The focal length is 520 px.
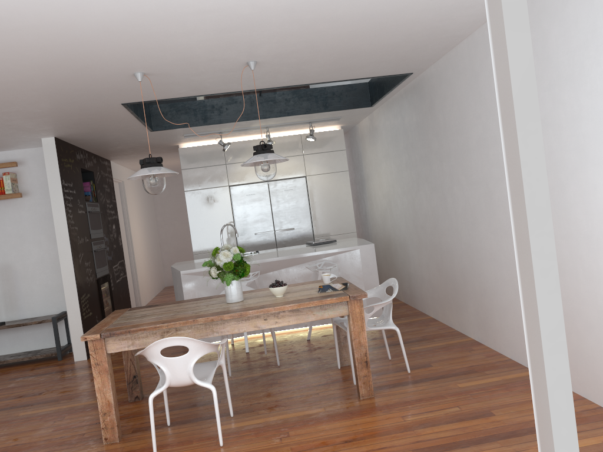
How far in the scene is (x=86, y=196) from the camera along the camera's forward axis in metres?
6.77

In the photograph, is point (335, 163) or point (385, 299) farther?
point (335, 163)

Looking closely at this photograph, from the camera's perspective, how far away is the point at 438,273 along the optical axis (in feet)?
17.5

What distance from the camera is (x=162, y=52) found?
344cm

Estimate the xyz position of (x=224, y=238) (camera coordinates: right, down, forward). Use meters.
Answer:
(-1.11, 0.18, 7.50)

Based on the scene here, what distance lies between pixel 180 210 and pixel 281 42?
8.83m

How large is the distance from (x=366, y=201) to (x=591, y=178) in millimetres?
5120

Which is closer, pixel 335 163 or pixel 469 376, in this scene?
pixel 469 376

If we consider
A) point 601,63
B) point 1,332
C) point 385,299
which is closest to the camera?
point 601,63

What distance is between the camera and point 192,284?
220 inches

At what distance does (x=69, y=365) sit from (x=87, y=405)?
1.63 m

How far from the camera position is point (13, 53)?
10.2ft

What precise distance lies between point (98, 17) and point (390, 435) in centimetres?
281

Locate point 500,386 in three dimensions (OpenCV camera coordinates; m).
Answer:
(1.34, 1.08, 3.51)

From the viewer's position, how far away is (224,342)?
10.8ft

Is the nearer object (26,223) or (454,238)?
(454,238)

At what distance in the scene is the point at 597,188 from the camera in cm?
280

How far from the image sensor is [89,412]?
4092mm

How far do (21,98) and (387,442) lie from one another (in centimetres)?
366

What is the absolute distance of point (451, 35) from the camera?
393 cm

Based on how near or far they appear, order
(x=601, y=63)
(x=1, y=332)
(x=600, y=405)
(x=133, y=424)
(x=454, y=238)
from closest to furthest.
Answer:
(x=601, y=63)
(x=600, y=405)
(x=133, y=424)
(x=454, y=238)
(x=1, y=332)

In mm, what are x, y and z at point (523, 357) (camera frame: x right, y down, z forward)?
(1631, 968, 3842)

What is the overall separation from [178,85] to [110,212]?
404 centimetres
